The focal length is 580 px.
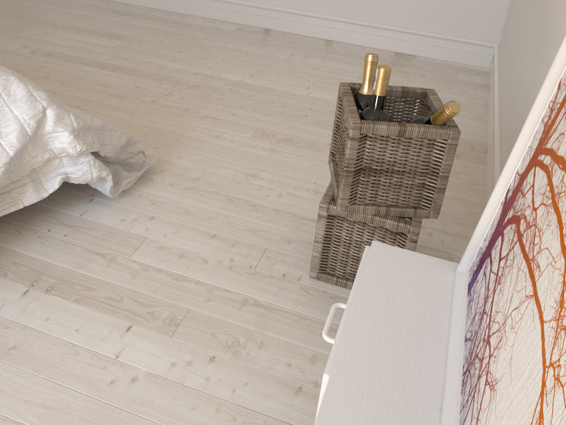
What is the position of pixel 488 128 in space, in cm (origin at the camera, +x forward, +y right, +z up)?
(269, 96, 39)

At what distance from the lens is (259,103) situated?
2735 millimetres

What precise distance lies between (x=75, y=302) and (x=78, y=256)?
0.19 metres

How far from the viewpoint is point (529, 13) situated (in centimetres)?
224

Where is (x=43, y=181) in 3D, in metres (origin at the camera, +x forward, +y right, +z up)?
(1.77, -0.75, 0.09)

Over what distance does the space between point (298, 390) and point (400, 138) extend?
2.15 feet

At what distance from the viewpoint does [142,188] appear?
2.04m

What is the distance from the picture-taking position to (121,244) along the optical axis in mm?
1787

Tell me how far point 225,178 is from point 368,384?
4.46 ft

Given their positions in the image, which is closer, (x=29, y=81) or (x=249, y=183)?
(x=29, y=81)

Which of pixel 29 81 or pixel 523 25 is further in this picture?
pixel 523 25

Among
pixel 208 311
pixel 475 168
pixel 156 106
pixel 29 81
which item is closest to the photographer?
pixel 208 311

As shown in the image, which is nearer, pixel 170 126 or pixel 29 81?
pixel 29 81

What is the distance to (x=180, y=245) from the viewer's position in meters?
1.81

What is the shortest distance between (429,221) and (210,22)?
2.36 m

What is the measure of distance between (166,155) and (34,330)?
94 centimetres

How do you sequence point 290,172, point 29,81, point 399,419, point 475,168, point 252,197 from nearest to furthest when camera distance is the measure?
point 399,419, point 29,81, point 252,197, point 290,172, point 475,168

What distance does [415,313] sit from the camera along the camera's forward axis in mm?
1025

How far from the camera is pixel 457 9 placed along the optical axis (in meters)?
3.32

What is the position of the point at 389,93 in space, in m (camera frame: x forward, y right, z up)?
(1.63, 0.30, 0.34)

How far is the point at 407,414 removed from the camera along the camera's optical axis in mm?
859

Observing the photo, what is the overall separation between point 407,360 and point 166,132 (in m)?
1.72

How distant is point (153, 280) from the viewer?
1673 mm
